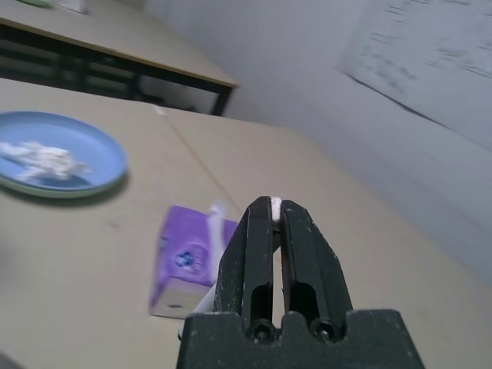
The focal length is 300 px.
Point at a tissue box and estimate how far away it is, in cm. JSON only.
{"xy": [185, 274], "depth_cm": 30.8}
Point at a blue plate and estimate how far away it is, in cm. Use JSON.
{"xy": [93, 147], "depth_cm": 50.7}
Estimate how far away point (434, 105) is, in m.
1.262
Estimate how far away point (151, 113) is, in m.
0.762
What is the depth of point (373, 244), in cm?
71.5
